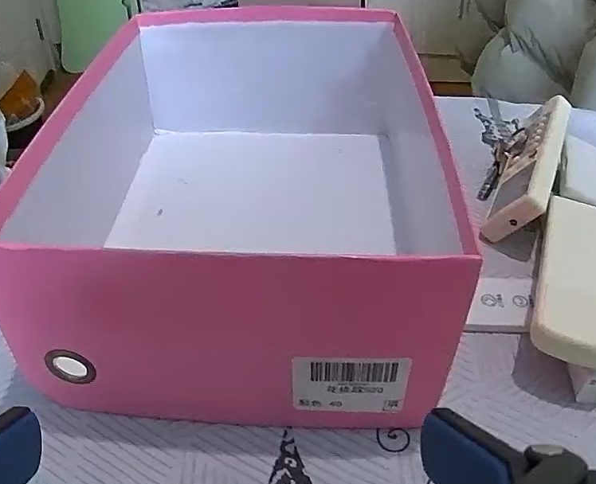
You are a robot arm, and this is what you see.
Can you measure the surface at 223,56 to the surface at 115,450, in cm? That's roughly 30.4 cm.
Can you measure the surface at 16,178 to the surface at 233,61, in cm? That's roughly 23.5 cm.
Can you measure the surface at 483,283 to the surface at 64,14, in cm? That's roughly 243.5 cm.
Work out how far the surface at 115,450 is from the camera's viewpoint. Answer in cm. Roughly 26.1 cm.
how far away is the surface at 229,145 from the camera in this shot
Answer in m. 0.470 m, roughly.
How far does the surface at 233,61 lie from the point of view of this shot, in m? I'd say 0.444 m.
